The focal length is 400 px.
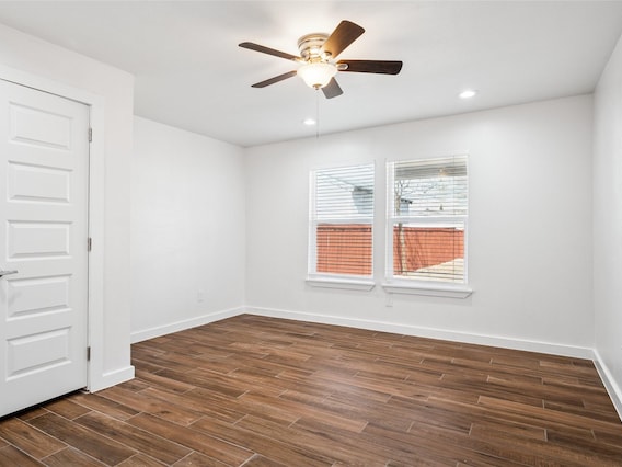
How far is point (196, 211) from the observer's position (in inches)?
204

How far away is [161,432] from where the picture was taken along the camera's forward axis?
7.81 ft

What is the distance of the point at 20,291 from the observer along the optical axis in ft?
8.39

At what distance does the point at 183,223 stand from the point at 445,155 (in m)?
3.28

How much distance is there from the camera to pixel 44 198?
105 inches

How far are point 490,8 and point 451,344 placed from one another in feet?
10.7

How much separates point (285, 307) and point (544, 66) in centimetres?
409

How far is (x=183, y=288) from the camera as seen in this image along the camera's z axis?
4.95 meters

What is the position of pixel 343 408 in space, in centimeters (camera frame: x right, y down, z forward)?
(22, 121, 276)

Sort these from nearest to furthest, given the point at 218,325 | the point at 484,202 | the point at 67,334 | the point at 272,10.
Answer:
the point at 272,10 → the point at 67,334 → the point at 484,202 → the point at 218,325

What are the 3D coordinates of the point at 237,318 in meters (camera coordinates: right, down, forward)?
(-1.06, 1.21, 5.62)

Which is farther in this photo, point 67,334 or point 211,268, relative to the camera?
point 211,268

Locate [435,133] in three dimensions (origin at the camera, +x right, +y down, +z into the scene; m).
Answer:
(1.44, -1.16, 4.65)

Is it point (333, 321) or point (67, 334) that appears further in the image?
point (333, 321)

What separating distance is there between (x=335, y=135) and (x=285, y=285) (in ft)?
7.24

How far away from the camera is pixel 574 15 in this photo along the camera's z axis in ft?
8.19

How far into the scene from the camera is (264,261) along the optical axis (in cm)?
587

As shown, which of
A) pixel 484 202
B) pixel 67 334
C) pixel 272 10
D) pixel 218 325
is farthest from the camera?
pixel 218 325

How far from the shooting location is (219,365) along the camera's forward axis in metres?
3.61

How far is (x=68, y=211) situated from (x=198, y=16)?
63.9 inches

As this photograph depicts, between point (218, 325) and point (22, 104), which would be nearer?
point (22, 104)

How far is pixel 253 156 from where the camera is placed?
5968 millimetres

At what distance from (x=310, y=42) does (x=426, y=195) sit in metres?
2.63
